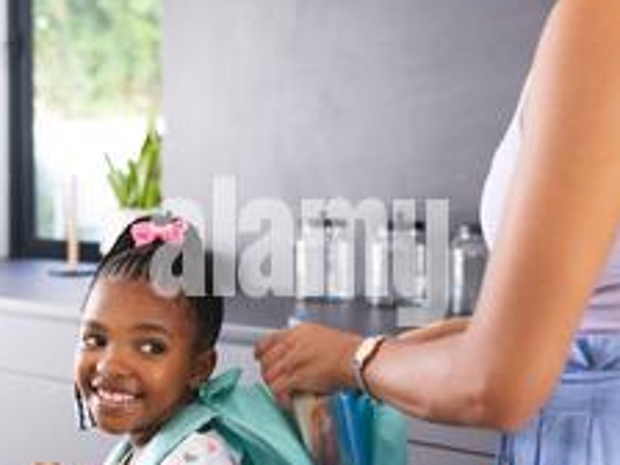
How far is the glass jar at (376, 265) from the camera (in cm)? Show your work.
Edges: (378, 225), (378, 307)
Actual size ~ 19.2 cm
Size in pixels = 307 - 225 = 82 px
Focal length ~ 1260 px
Depth = focal length * actual size / size in pixels = 1260 * 19.2 / 82 = 295.0 cm
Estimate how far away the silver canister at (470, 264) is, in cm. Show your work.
Edges: (469, 224), (467, 314)
Actual size ~ 19.5 cm
Size in pixels = sqrt((469 - 467)**2 + (314 - 224)**2) = 90 px
Depth = focal length * actual size / size in pixels = 1260 * 19.5 / 90 = 273.0 cm
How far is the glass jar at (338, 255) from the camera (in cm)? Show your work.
Edges: (339, 220), (340, 300)
Actual size ~ 19.3 cm
Size in pixels = sqrt((340 - 339)**2 + (300 - 220)**2) = 80 px
Depth = focal length * actual size / size in pixels = 1260 * 19.3 / 80 = 304.0 cm
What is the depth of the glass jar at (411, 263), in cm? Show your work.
Edges: (403, 210), (407, 306)
Actual size ~ 22.2 cm
Size in pixels = sqrt((407 - 403)**2 + (306 - 210)**2) = 96 px
Depth = focal length * actual size / size in pixels = 1260 * 22.2 / 96 = 291.4 cm
